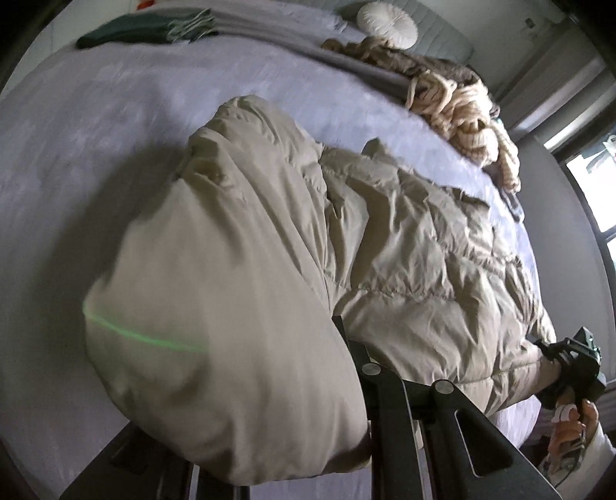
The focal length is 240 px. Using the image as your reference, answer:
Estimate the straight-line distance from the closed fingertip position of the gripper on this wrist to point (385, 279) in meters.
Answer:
0.076

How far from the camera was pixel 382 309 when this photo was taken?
167 mm

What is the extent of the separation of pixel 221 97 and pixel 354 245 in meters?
0.279

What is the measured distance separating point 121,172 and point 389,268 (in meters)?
0.265

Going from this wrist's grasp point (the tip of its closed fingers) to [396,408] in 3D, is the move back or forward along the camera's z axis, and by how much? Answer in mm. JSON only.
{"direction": "back", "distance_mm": 77}

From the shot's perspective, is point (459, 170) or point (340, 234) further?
point (459, 170)

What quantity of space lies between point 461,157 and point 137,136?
772 mm

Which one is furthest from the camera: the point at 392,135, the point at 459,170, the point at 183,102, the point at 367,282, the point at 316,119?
the point at 459,170

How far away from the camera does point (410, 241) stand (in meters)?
0.186

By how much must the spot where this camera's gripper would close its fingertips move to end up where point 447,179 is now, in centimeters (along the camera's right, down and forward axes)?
(30.1, -21.4, 30.0)

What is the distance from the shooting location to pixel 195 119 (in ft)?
0.740

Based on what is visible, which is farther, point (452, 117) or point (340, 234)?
point (452, 117)

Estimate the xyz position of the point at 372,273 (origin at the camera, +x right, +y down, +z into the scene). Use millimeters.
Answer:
(47, 9, 173)

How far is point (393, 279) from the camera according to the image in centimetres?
17.7

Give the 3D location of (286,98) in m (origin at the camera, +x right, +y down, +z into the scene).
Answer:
(-0.037, -0.262, 0.316)

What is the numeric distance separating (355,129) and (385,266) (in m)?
0.292

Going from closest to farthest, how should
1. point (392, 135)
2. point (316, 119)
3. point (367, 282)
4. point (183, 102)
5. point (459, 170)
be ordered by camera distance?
1. point (367, 282)
2. point (183, 102)
3. point (316, 119)
4. point (392, 135)
5. point (459, 170)

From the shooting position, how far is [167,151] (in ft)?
0.647

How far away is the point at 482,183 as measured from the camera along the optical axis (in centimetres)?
54.2

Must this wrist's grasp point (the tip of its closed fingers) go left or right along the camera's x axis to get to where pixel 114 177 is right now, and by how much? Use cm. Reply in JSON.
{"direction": "left", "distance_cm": 19.1}

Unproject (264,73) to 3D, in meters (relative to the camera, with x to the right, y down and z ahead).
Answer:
(-0.082, -0.344, 0.327)

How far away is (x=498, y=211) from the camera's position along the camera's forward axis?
1.713 feet

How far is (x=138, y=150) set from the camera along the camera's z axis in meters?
0.182

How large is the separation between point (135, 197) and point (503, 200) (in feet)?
3.130

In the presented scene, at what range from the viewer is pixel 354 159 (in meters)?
0.218

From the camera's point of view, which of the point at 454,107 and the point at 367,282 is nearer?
the point at 367,282

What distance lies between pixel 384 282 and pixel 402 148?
1.147ft
